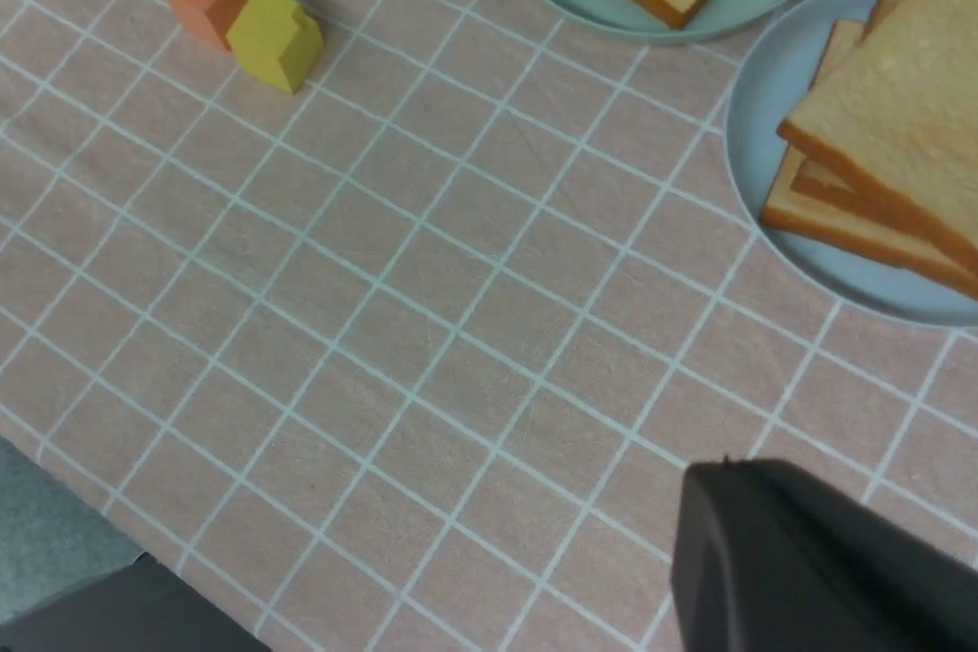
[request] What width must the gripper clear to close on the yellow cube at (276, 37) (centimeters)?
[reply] Best guess: 4.6 centimeters.
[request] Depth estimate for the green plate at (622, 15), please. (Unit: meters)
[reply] Depth: 0.482 meters.
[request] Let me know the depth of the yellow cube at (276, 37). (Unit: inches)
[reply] Its depth is about 18.4 inches.
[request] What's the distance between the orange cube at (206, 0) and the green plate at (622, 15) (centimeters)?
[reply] Roughly 22.4 centimeters in a straight line.
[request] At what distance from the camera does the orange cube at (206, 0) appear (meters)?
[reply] Somewhere near 0.484 meters.
